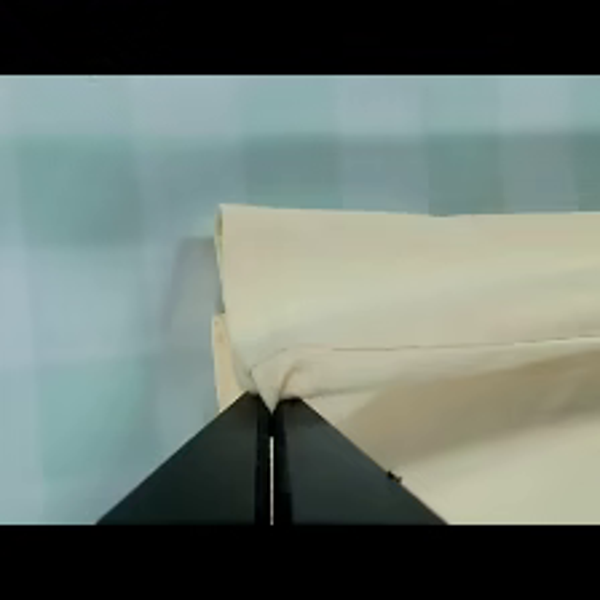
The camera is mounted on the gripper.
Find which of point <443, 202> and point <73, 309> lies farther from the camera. point <443, 202>
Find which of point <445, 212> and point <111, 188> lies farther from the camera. point <445, 212>
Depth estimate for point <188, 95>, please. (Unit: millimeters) 232
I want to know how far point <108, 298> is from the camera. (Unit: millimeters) 222
